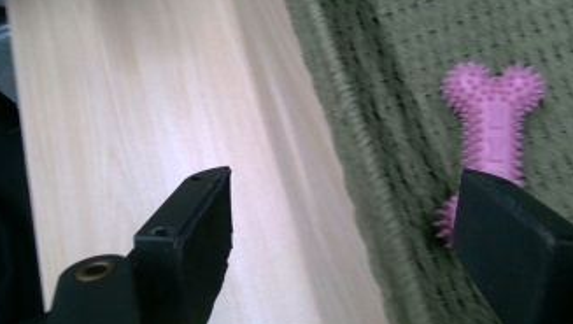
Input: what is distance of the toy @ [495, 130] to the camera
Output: 21.3 cm
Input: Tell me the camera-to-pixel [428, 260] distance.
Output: 22.8 cm
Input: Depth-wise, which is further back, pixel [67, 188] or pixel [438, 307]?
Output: pixel [67, 188]
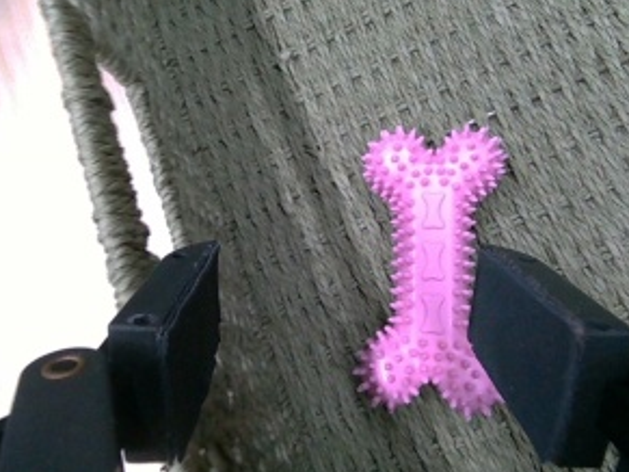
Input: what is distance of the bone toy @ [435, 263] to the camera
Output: 18.4 cm
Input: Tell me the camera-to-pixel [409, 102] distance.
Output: 22.8 cm
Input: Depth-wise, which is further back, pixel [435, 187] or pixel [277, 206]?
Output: pixel [277, 206]
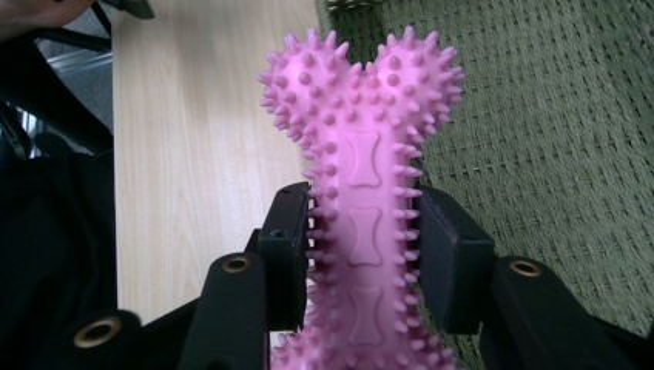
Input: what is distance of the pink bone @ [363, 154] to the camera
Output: 7.4 cm
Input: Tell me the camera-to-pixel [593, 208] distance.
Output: 25.0 cm
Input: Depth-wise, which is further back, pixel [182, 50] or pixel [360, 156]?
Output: pixel [182, 50]
